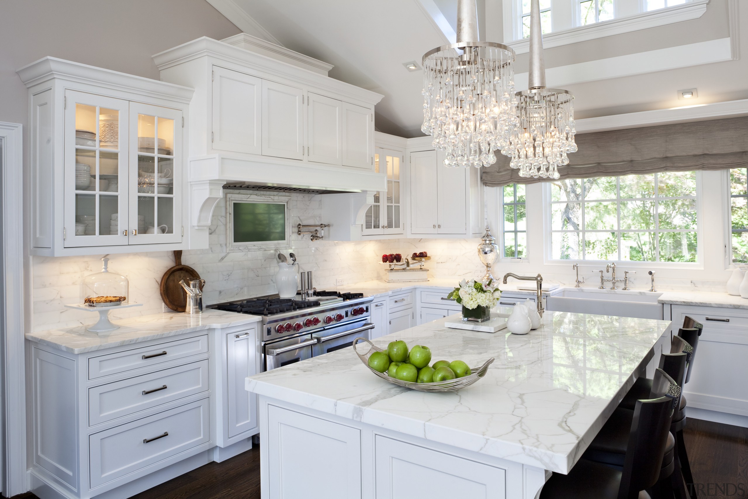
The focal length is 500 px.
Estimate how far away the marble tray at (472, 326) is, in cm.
279.3
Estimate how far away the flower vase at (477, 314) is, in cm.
286.1
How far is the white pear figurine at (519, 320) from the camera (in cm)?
263.9
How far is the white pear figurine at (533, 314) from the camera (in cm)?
274.2
